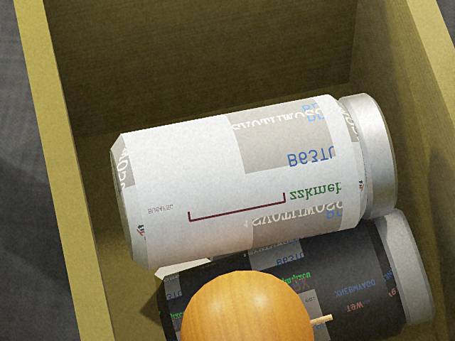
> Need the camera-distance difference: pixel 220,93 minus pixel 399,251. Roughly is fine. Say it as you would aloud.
one hundred sixty-two millimetres
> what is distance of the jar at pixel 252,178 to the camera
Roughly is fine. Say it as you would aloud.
six hundred sixteen millimetres
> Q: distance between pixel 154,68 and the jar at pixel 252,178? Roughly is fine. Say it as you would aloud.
one hundred seventy-six millimetres
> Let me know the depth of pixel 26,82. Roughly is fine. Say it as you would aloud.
eight hundred forty-two millimetres
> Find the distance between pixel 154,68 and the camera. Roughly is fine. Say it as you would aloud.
seven hundred seventy-two millimetres
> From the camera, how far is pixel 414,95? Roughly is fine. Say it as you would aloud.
six hundred eighty-two millimetres
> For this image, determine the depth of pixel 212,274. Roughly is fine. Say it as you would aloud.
six hundred sixty-one millimetres
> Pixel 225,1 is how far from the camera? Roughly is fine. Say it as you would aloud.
seven hundred thirty-four millimetres
